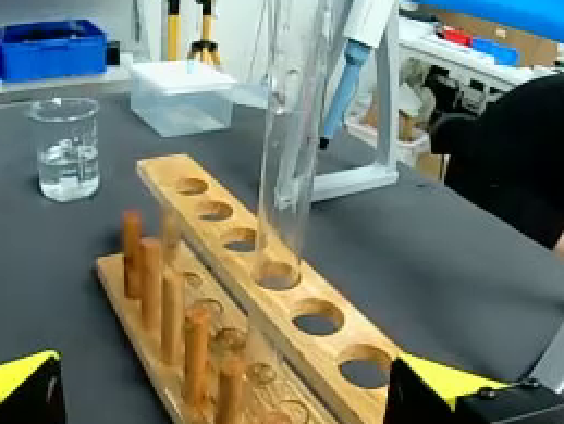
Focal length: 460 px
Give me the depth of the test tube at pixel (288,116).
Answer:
about 15.7 cm
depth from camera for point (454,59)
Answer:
about 176.0 cm
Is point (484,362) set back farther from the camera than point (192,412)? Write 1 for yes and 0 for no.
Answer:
1
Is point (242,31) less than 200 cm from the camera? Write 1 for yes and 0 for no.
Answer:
0
